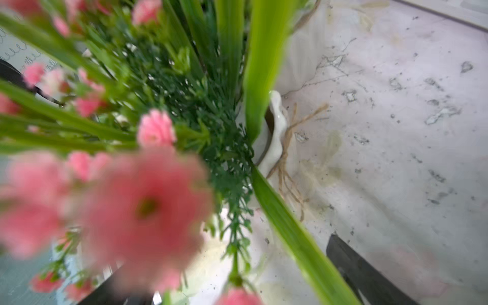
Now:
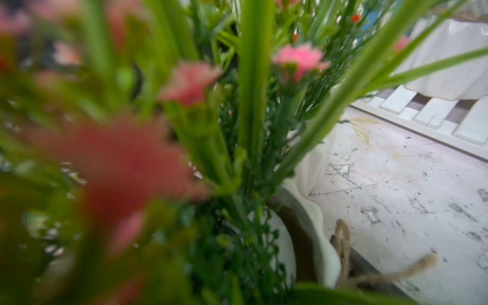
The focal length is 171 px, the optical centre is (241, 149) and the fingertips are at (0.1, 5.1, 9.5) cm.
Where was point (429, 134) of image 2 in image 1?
[438, 9]
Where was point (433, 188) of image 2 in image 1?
[417, 67]
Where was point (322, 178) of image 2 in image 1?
[313, 71]
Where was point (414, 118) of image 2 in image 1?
out of view
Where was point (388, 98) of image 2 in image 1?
out of view
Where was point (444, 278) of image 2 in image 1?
[391, 133]
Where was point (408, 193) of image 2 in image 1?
[391, 74]
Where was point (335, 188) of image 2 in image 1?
[324, 77]
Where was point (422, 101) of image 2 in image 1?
out of view
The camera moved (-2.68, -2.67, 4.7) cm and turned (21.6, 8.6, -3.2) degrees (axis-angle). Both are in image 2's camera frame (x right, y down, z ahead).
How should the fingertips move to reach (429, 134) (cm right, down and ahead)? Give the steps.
Same point in image 1: (438, 9)
Lens distortion: small
Corrected for the turn = (438, 9) rotated by (-21.6, -8.6, 3.2) degrees = (365, 111)
Disparity in x = 365 - 429 = -64 px
Pixels from centre = 365 - 241 = 124 px
Depth = (focal length · move right - pixels from centre · move ahead) / disparity = (171 · (-2.68) - 124 · 4.7) / (-64) = (-458.28 - 582.8) / (-64) = -1041.08 / (-64) = 16.3 cm
Right of the camera = (x - centre x) · depth / focal length = (429 - 241) · 16.3 / 171 = 17.9 cm
Down from the camera = (y - centre y) · depth / focal length = (134 - 149) · 16.3 / 171 = -1.4 cm
From the fingertips = (right, down, depth) - fingertips = (17.9, -1.4, 16.3) - (0.1, 5.1, 9.5) = (17.8, -6.5, 6.8) cm
Is that point where the fingertips would close? no
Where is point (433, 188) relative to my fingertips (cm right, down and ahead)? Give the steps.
Same point in image 1: (417, 67)
Lens distortion: small
Corrected for the turn = (417, 67) rotated by (-21.6, -8.6, 3.2) degrees = (362, 149)
Disparity in x = 362 - 433 = -71 px
Pixels from centre = 362 - 241 = 121 px
Depth = (focal length · move right - pixels from centre · move ahead) / disparity = (171 · (-2.68) - 121 · 4.7) / (-71) = (-458.28 - 568.7) / (-71) = -1026.98 / (-71) = 14.5 cm
Right of the camera ≈ 16.3 cm
Down from the camera ≈ 3.1 cm
From the fingertips = (right, down, depth) - fingertips = (16.3, 3.1, 14.5) - (0.1, 5.1, 9.5) = (16.2, -2.0, 5.0) cm
Is that point where the fingertips would close? no
